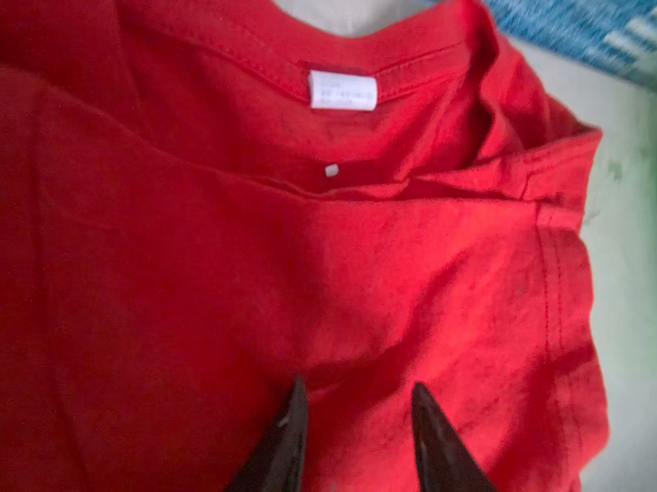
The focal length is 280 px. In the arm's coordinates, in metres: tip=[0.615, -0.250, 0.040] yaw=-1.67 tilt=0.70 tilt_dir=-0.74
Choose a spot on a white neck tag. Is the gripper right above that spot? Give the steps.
White neck tag: at (343, 90)
Spot straight below the gripper: (344, 384)
Error right in the image ≈ -0.003 m
Error up in the image ≈ 0.106 m
Image right, in the arm's axes = (cos(yaw), sin(yaw)) = (cos(-1.67), sin(-1.67)) = (-0.099, -0.995)
Image up, in the arm's axes = (-sin(yaw), cos(yaw)) = (0.995, -0.099)
Move = error right × image right + error up × image up = -0.003 × (-0.099, -0.995) + 0.106 × (0.995, -0.099) = (0.106, -0.008) m
Target = tip + move = (0.615, -0.250) + (0.106, -0.008) = (0.721, -0.258) m
Distance to move = √(0.106² + (-0.008)²) = 0.106 m
Lined up (within 0.02 m)? 0.106 ≥ 0.02, so no
